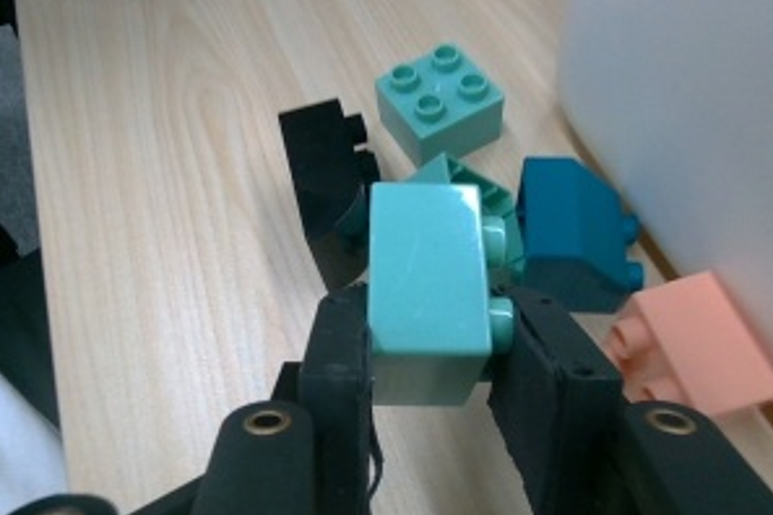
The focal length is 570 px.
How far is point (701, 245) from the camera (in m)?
0.138
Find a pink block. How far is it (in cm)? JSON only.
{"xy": [683, 349], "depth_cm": 12.5}
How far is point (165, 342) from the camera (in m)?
0.174
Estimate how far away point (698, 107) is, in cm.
12.1
